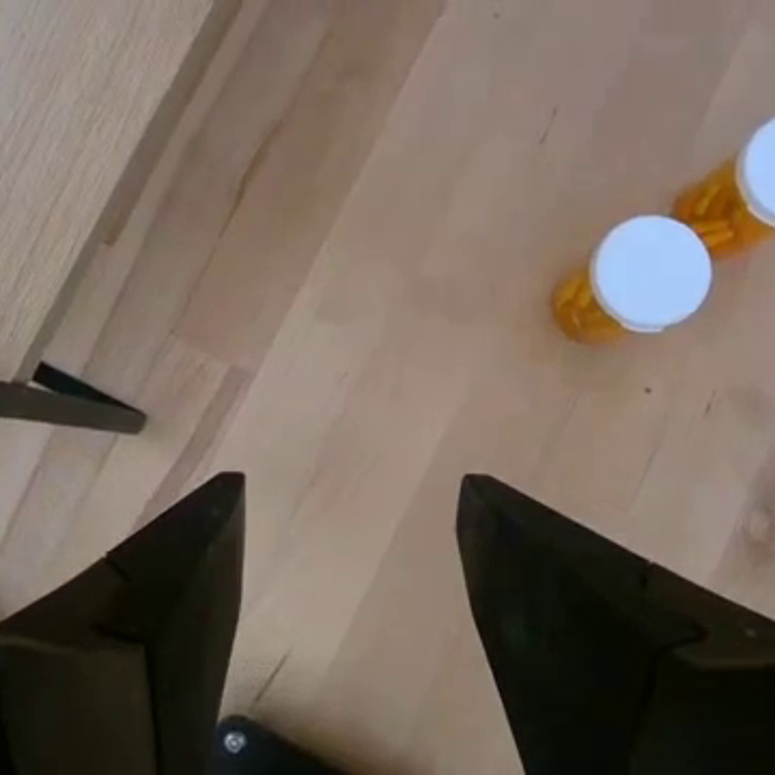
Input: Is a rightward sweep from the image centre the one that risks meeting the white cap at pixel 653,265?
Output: yes
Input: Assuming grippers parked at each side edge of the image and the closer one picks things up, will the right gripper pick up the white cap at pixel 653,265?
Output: yes
